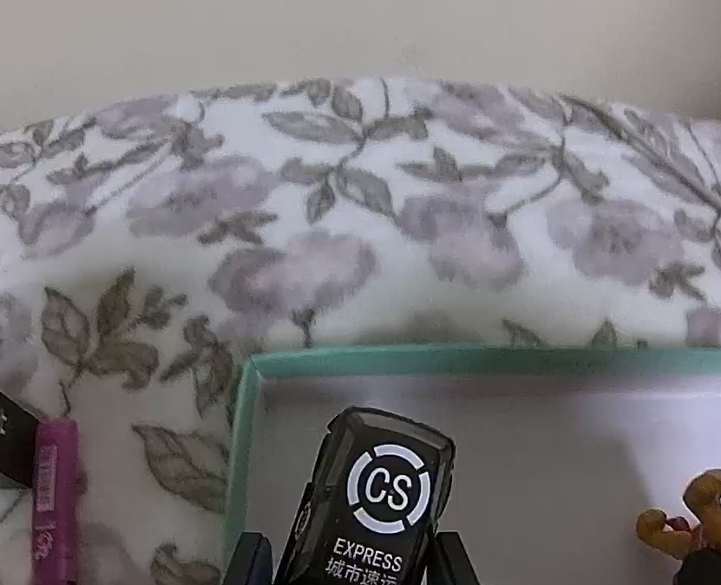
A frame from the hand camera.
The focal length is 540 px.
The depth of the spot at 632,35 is 30.4 cm.
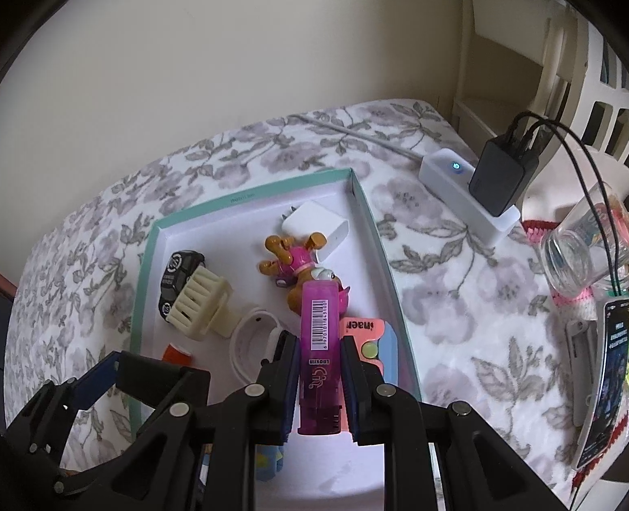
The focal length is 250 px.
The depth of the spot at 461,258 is 20.0 cm.
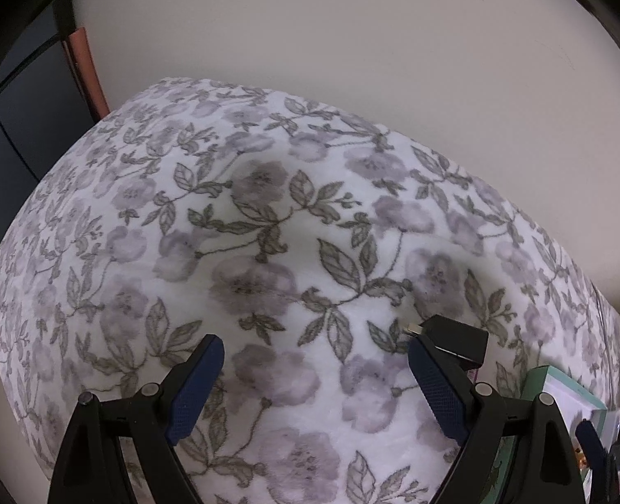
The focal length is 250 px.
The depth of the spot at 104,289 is 19.7 cm.
